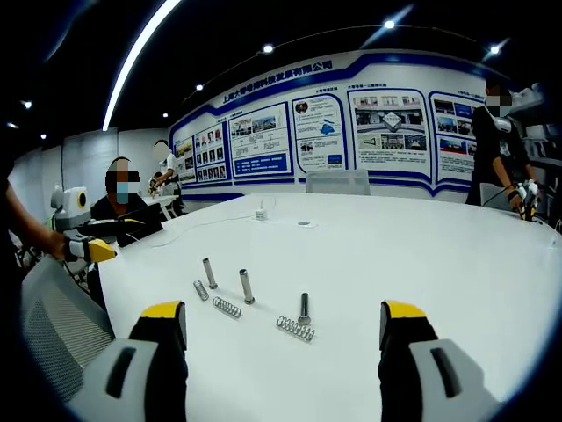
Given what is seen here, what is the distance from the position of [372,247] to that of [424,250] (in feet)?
0.446

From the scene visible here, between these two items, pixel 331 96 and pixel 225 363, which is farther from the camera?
pixel 331 96

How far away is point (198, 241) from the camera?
531 millimetres

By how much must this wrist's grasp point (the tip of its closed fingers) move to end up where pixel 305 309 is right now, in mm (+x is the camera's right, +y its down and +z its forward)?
(24, 60, 99)

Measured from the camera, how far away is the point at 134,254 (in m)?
0.445

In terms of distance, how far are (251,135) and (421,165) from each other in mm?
2414

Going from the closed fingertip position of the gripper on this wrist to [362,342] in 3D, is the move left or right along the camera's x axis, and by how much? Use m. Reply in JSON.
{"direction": "right", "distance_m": 0.088}

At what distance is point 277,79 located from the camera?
2.147 metres

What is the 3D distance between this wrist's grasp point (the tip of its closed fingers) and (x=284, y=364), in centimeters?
10.2

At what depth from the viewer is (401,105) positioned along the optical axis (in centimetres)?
148.8

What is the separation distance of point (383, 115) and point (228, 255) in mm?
2161

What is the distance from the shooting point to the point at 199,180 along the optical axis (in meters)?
3.680

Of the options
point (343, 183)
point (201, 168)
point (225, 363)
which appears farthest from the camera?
point (201, 168)

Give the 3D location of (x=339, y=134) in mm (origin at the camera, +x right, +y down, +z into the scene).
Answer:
(663, -1002, 2009)

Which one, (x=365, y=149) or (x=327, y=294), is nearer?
(x=327, y=294)

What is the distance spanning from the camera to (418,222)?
1.684ft

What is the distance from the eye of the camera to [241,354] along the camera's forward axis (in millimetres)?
169

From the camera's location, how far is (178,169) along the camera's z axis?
406.7 centimetres

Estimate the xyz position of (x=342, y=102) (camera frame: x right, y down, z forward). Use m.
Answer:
(0.706, -1.395, 1.844)

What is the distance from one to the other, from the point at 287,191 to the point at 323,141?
2.886 feet

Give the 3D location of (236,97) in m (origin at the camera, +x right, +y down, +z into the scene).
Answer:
(-0.810, -2.049, 2.587)

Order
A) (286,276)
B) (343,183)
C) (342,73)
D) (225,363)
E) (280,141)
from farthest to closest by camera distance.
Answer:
1. (280,141)
2. (342,73)
3. (343,183)
4. (286,276)
5. (225,363)

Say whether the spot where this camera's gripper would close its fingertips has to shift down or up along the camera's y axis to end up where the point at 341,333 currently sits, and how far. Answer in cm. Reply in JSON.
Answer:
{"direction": "down", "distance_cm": 8.1}

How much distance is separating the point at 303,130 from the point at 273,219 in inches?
76.05

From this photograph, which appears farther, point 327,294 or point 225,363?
point 327,294

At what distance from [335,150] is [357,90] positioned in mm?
847

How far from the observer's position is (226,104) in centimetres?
274.1
